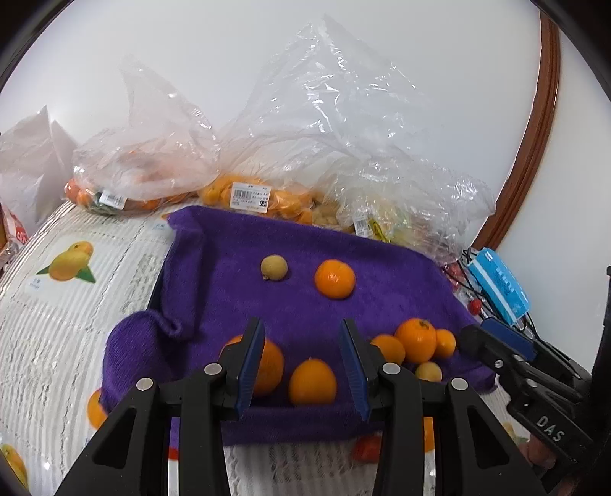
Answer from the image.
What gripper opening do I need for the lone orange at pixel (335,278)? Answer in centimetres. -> 4cm
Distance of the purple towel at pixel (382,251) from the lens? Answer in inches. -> 12in
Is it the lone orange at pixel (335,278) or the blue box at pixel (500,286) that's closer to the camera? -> the lone orange
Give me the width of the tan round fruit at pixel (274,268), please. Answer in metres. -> 0.03m
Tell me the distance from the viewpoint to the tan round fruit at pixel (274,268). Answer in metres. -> 0.22m
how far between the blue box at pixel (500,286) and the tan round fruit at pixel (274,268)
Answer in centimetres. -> 41cm
